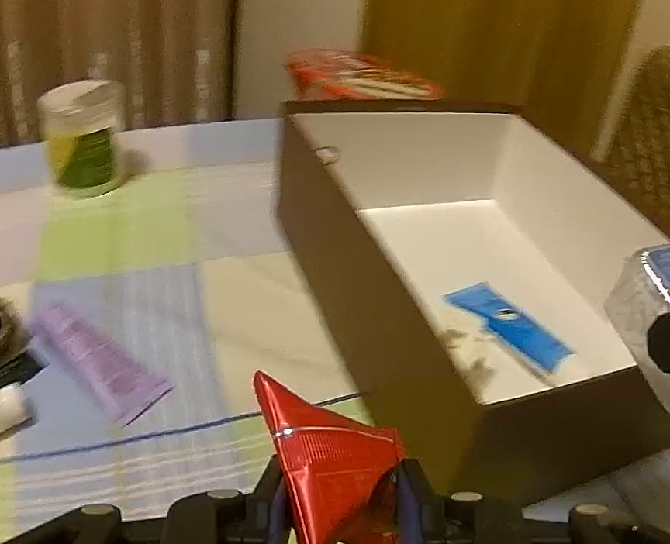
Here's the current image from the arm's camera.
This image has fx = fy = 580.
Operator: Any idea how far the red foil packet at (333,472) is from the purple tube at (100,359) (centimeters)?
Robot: 27.8 centimeters
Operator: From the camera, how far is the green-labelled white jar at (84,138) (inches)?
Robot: 20.1 inches
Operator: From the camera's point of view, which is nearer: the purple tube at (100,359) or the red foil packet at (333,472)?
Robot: The red foil packet
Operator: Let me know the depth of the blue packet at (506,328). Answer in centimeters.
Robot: 43.0 centimeters
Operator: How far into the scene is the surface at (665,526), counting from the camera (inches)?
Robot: 12.0 inches
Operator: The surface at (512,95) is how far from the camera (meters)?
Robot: 0.885 meters
